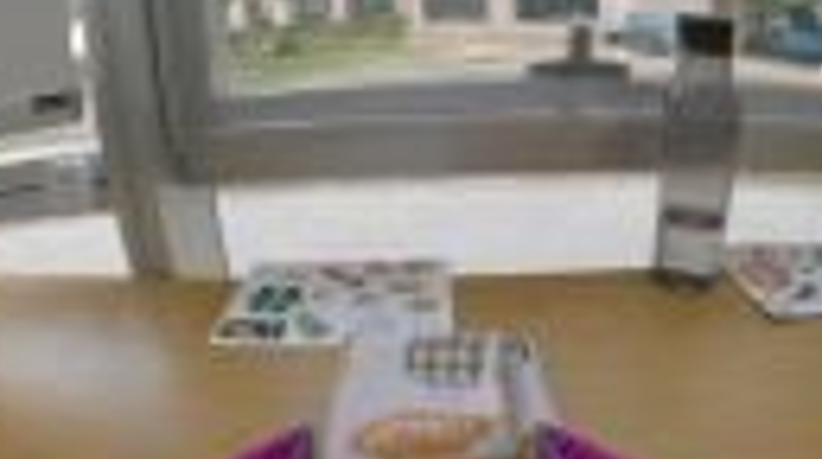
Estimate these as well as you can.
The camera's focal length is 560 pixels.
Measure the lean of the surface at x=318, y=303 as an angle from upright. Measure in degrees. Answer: 88
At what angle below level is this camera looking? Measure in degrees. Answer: 24
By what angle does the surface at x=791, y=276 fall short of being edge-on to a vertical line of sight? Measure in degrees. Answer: 90
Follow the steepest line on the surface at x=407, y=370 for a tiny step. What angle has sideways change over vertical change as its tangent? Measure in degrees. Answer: 87
